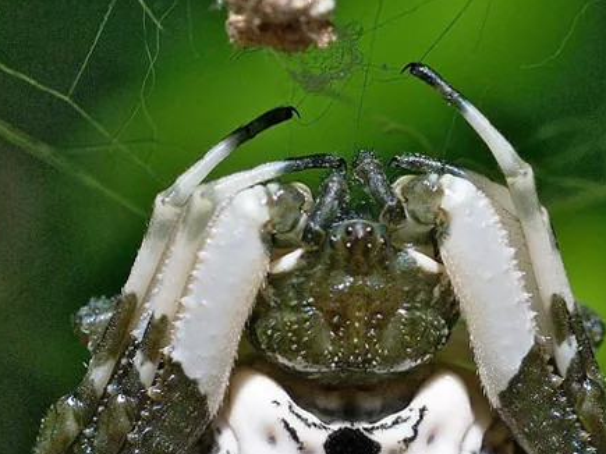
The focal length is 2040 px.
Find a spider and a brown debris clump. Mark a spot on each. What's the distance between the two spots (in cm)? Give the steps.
Spider: at (342, 380), depth ≈ 5.4 cm
Brown debris clump: at (276, 3), depth ≈ 4.6 cm
Gap in the image plane ≈ 0.9 cm
Depth gap = 5.4 - 4.6 = 0.8 cm
Total distance = sqrt(gap in the image plane^2 + depth gap^2) = sqrt(0.9^2 + 0.8^2) = 1.2 cm
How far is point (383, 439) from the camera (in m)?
0.05
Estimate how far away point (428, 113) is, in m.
0.06
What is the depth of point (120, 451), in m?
0.05
